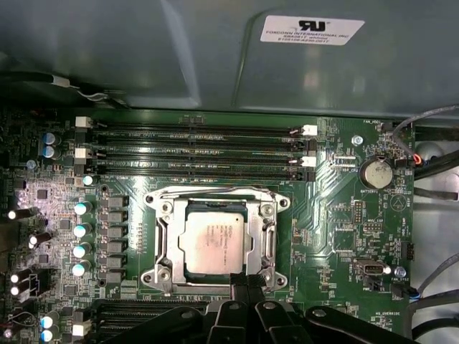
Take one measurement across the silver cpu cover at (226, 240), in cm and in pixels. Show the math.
Actual span ≈ 8.3 cm
Endpoints: (155, 240), (275, 240)
Span in pixels = 275 − 155 = 120 px
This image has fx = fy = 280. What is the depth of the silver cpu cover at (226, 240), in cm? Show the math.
Depth = focal length × actual span / span in pixels = 280 × 8.3 / 120 = 19.4 cm
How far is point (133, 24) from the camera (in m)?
0.10
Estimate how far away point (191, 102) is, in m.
0.19
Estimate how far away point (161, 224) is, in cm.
19.4
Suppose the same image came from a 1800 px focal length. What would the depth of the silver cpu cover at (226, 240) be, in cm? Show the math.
Depth = focal length × actual span / span in pixels = 1800 × 8.3 / 120 = 124.5 cm
